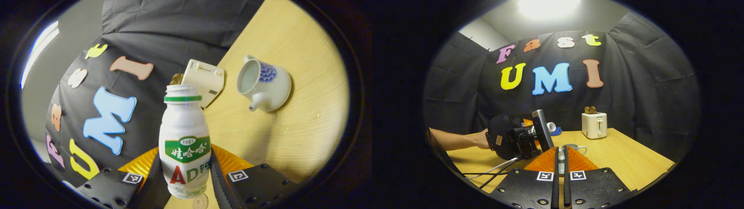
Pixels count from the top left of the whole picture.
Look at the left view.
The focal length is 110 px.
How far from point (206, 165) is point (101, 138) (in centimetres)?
60.8

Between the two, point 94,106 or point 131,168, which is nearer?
point 131,168

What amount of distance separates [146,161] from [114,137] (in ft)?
1.682

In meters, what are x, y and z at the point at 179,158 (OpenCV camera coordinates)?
(-0.006, 0.058, 0.093)

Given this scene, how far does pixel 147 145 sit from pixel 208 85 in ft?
1.413

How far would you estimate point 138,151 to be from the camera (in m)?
0.472

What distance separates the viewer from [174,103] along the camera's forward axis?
98 millimetres

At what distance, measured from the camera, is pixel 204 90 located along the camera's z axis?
0.418m

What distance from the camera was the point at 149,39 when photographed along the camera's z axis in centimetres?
68.0

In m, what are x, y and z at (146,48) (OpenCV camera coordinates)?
(-0.300, -0.484, 0.696)

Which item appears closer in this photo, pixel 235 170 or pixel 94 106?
pixel 235 170

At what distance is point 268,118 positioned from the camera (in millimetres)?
162

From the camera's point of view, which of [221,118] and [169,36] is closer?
[221,118]

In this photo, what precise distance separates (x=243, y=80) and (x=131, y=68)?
2.239ft

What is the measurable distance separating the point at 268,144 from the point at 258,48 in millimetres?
287

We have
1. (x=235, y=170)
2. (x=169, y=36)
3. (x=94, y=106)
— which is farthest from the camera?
(x=169, y=36)

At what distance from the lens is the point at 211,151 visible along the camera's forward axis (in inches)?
4.72

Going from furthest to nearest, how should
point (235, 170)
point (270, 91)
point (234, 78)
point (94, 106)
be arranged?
1. point (94, 106)
2. point (234, 78)
3. point (270, 91)
4. point (235, 170)

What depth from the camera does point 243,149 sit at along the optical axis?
19.9 centimetres

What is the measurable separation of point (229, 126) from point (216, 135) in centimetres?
7.9

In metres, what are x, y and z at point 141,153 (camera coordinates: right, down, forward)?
(-0.224, 0.284, 0.472)

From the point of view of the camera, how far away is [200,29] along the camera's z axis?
1.660ft

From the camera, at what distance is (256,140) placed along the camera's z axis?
6.76 inches
